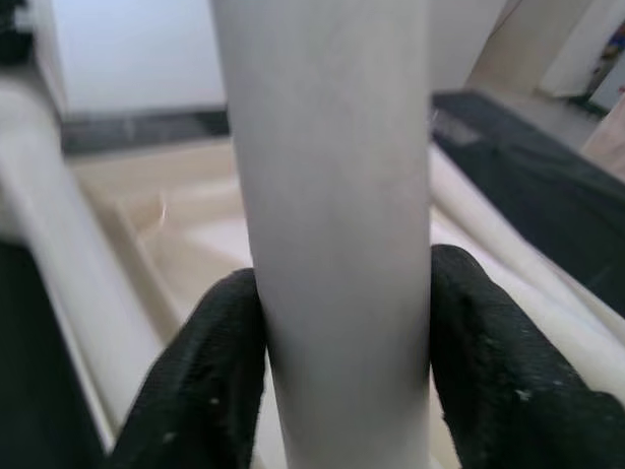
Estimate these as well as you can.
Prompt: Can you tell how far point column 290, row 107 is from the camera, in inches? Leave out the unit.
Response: 2.5

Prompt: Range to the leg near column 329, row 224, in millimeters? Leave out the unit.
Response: 67

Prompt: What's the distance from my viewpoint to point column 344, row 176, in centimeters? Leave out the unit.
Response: 6.5

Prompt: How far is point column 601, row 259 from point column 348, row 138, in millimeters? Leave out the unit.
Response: 456

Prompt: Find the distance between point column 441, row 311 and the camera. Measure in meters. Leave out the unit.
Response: 0.076

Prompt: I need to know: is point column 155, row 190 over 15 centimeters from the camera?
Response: Yep.

